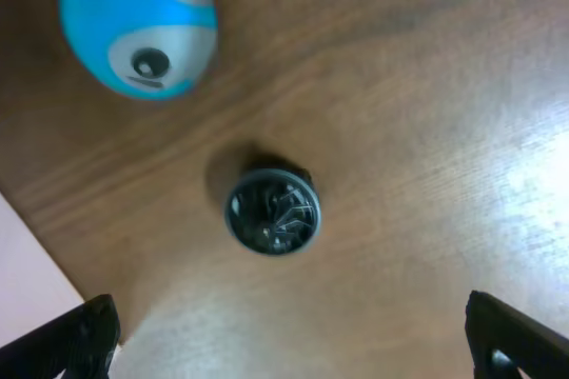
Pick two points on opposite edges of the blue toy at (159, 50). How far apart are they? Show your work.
Real size ≈ 5.3 cm
Edges: (74, 50), (214, 50)
Size in the image = 214 - 74 = 140 px
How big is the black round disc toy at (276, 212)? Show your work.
Real size ≈ 5.1 cm
Edges: (226, 212), (320, 212)
Size in the image = 320 - 226 = 94 px
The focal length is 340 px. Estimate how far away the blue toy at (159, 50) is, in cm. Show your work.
Depth = focal length · real size / size in the image = 340 · 5.3 / 140 = 12.9 cm
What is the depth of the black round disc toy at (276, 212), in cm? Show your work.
Depth = focal length · real size / size in the image = 340 · 5.1 / 94 = 18.4 cm
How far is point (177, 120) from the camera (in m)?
0.193
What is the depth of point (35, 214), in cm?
23.3
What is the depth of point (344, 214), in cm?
20.3
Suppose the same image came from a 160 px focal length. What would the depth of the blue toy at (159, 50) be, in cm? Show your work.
Depth = focal length · real size / size in the image = 160 · 5.3 / 140 = 6.1 cm
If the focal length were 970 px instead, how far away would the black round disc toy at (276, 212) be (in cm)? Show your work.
Depth = focal length · real size / size in the image = 970 · 5.1 / 94 = 52.6 cm
